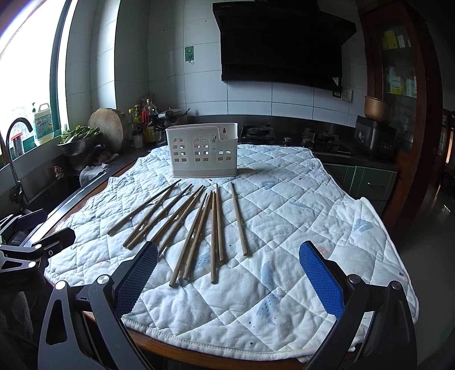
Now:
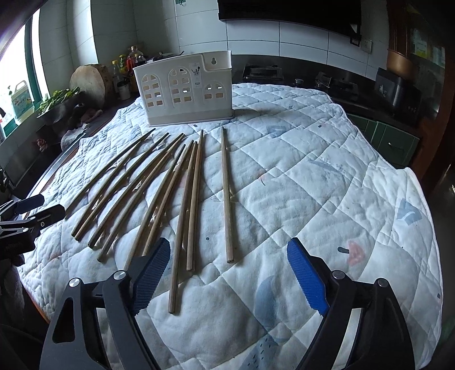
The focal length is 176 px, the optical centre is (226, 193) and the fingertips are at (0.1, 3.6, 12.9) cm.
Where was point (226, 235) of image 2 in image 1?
[242, 242]
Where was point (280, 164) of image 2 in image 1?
[270, 206]
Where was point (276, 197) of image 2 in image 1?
[268, 224]
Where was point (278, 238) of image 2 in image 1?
[271, 244]
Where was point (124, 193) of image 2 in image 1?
[167, 221]
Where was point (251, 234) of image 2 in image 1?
[255, 242]
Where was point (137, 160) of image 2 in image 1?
[171, 201]
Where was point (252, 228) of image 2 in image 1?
[256, 239]
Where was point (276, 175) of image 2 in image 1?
[268, 212]
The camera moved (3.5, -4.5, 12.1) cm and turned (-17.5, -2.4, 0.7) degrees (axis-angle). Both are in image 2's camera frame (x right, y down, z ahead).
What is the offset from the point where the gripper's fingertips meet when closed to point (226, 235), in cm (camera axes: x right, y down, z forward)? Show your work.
In image 1: (242, 242)
Lens distortion: small
With the camera's turn undone = (242, 242) rotated by (17.5, 2.4, -0.7) degrees = (249, 187)
Shift in y = 187 - 235 = -48 px
Pixels from centre = 187 - 193 = -6 px
Depth = (focal length · move down - pixels from centre · move ahead) / shift = (176 · (-4.5) - (-6) · 12.1) / (-48) = (-792 - (-72.6)) / (-48) = -719.4 / (-48) = 15.0 cm
Right of the camera = (x - centre x) · depth / focal length = (226 - 226) · 15.0 / 176 = 0.0 cm
Down from the camera = (y - centre y) · depth / focal length = (235 - 193) · 15.0 / 176 = 3.6 cm
From the fingertips = (right, down, depth) - fingertips = (0.0, 3.6, 15.0) - (0.1, 3.6, 12.9) = (-0.1, 0.0, 2.1) cm
Would the fingertips close on that exact spot? no
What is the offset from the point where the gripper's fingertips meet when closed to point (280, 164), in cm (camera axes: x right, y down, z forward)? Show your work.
In image 1: (270, 206)
Lens distortion: small
With the camera's turn undone = (270, 206) rotated by (17.5, 2.4, -0.7) degrees = (279, 151)
Shift in y = 151 - 164 = -13 px
Pixels from centre = 151 - 193 = -42 px
Depth = (focal length · move down - pixels from centre · move ahead) / shift = (176 · (-4.5) - (-42) · 12.1) / (-13) = (-792 - (-508.2)) / (-13) = -283.8 / (-13) = 21.8 cm
Right of the camera ≈ 6.9 cm
Down from the camera ≈ -3.7 cm
From the fingertips = (right, down, depth) - fingertips = (6.9, -3.7, 21.8) - (0.1, 3.6, 12.9) = (6.8, -7.3, 8.9) cm
Would the fingertips close on that exact spot? no
